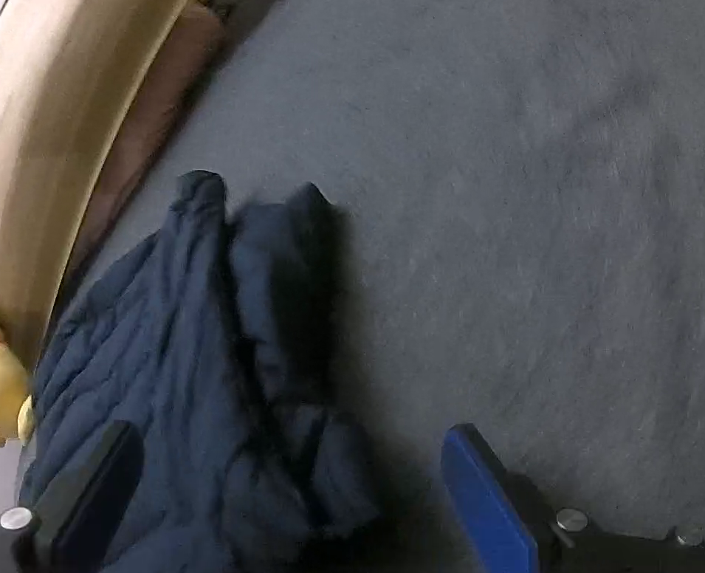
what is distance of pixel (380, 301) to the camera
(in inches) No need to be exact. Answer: 7
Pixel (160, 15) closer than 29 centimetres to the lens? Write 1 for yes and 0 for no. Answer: 0
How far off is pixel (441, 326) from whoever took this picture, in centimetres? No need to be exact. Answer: 15
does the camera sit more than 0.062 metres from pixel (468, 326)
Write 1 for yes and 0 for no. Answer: 1
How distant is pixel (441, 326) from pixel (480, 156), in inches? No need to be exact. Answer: 3
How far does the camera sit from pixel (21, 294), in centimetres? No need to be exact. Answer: 76
